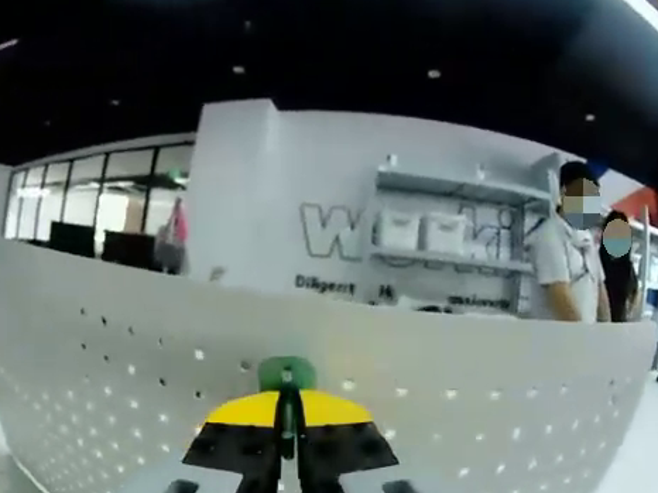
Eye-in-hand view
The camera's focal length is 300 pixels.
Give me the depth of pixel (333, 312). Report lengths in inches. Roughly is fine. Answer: About 5 in.
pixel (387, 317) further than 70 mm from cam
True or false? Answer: True.
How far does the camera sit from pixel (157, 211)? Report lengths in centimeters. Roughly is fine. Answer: About 327 cm.
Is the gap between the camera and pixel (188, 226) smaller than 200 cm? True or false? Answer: False.
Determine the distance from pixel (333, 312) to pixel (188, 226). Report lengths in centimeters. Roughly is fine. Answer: About 274 cm.
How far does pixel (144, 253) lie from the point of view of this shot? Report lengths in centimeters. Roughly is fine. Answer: About 237 cm.
